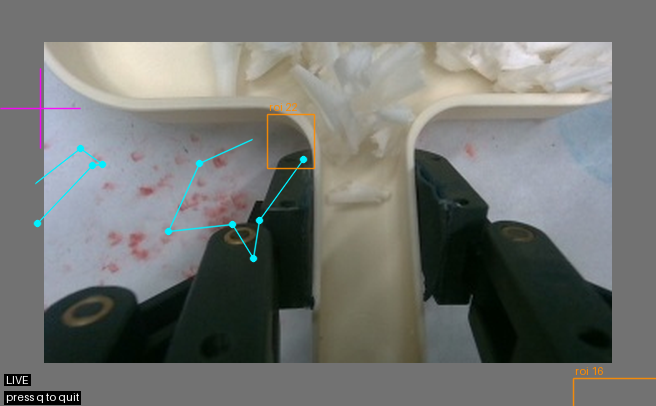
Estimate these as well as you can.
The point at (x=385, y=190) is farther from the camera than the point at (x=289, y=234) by 0.9 inches.
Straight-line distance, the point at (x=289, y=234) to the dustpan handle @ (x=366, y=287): 1.3 inches.
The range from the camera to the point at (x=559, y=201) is 4.2 inches.
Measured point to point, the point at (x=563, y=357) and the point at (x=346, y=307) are 2.2 inches apart.
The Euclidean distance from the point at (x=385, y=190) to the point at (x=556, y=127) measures 2.4 inches.
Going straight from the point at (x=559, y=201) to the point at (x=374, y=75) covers 2.7 inches.
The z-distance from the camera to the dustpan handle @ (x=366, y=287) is 3.7 inches.
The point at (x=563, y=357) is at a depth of 1.7 inches.
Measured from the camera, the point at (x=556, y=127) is 4.3 inches away.
